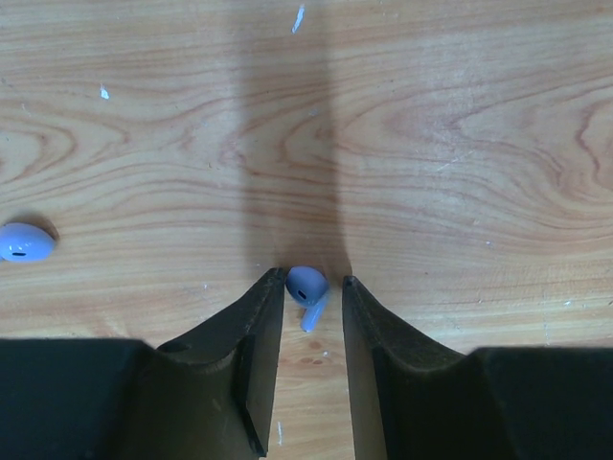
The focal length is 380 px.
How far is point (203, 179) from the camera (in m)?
0.130
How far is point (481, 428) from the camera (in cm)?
3.1
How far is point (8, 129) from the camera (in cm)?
12.3
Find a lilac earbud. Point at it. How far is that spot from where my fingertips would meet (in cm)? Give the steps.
Where the fingertips would meet: at (310, 280), depth ≈ 14.9 cm
Lilac earbud: at (307, 285), depth ≈ 14.5 cm
Forward = object depth − fingertip depth = 14.5 − 14.9 = -0.4 cm
Right of the fingertips ≈ -0.1 cm
Down from the fingertips ≈ 0.1 cm
Total distance = √(forward² + right² + down²) = √((-0.4)² + (-0.1)² + 0.1²) = 0.4 cm
